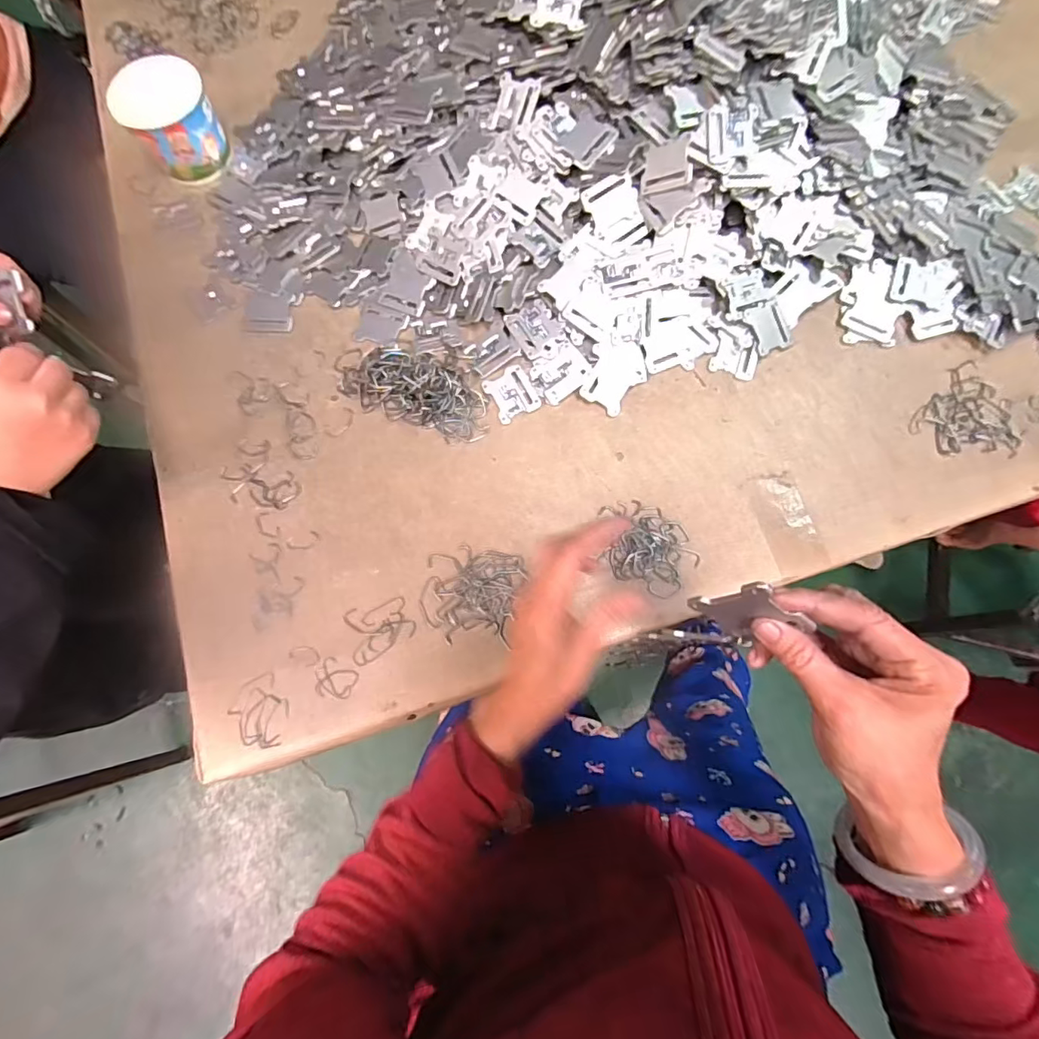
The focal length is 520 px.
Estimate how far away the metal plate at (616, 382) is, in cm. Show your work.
Endpoints: (631, 341), (590, 402)
True size ≈ 7.2 cm
Size in the image = sqrt((631 - 590)^2 + (402 - 341)^2) = 73 px
Distance = focal length * true size / size in the image = 520 * 7.2 / 73 = 51.3 cm
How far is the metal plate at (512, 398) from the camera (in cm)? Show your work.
Endpoints: (507, 367), (531, 412)
True size ≈ 5.0 cm
Size in the image = sqrt((531 - 507)^2 + (412 - 367)^2) = 51 px
Distance = focal length * true size / size in the image = 520 * 5.0 / 51 = 51.0 cm
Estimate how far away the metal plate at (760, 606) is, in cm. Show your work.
Endpoints: (689, 602), (816, 630)
True size ≈ 6.9 cm
Size in the image = sqrt((816 - 689)^2 + (630 - 602)^2) = 130 px
Distance = focal length * true size / size in the image = 520 * 6.9 / 130 = 27.6 cm
